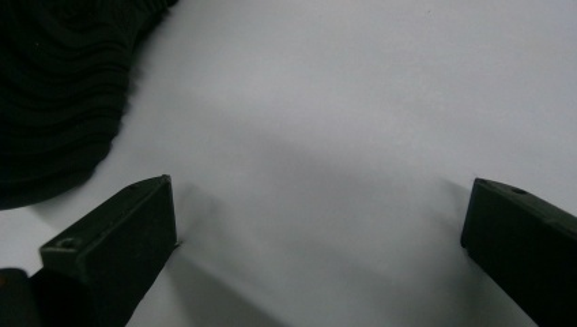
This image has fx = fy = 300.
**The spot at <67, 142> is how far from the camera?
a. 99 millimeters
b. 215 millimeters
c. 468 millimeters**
a

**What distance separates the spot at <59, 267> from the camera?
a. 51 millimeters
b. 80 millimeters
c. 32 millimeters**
a

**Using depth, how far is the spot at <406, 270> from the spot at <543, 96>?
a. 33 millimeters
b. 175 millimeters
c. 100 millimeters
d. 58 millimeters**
c

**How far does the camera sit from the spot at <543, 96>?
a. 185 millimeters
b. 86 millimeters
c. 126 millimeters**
c

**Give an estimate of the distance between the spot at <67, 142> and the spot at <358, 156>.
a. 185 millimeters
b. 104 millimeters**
b

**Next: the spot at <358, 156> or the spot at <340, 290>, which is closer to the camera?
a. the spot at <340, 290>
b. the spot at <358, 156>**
a

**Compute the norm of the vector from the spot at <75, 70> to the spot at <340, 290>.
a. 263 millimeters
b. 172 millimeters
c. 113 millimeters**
c

